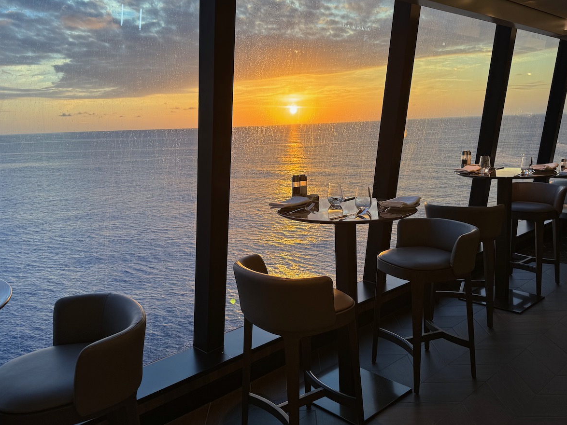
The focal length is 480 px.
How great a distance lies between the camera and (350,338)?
7.66 feet

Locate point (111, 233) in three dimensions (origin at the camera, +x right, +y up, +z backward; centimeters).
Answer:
(-98, -12, -267)

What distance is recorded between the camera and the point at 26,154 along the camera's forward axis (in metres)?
2.18

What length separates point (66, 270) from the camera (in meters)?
2.51

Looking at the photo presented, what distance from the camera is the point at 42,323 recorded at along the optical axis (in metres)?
2.39

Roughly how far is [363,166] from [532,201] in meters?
1.93

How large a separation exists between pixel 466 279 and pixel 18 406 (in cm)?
249

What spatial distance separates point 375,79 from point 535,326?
2.23 meters

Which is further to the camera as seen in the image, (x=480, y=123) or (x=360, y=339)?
(x=480, y=123)

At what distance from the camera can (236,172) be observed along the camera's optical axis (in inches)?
118

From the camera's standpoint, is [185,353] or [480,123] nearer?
[185,353]

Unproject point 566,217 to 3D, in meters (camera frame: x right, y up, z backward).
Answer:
(3.26, -0.05, -5.68)

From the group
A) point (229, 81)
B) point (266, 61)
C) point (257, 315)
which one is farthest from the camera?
point (266, 61)

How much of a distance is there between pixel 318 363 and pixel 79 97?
211 centimetres

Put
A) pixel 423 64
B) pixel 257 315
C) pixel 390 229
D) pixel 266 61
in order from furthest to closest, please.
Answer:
1. pixel 423 64
2. pixel 390 229
3. pixel 266 61
4. pixel 257 315

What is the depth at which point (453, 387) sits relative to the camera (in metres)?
2.82

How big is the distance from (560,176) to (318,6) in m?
3.28

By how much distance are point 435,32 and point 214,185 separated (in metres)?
3.15

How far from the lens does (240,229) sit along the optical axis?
3085mm

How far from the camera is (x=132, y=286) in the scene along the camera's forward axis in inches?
110

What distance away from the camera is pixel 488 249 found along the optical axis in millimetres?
3530

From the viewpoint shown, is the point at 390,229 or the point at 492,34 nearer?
the point at 390,229

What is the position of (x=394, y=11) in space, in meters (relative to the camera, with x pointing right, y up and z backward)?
(0.81, 1.48, -3.51)
